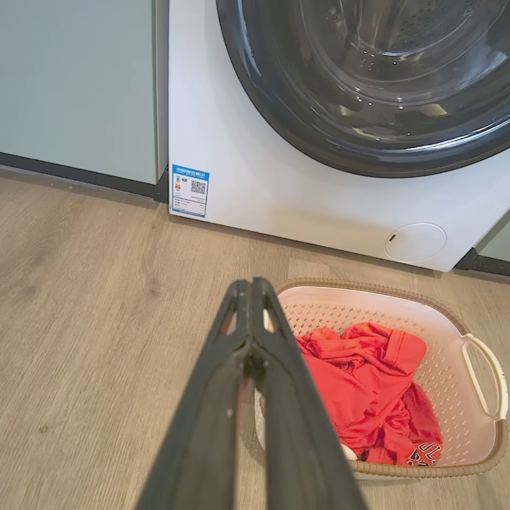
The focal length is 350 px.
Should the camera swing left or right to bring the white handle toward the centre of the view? Right.
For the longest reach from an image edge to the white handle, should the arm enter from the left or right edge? Left.
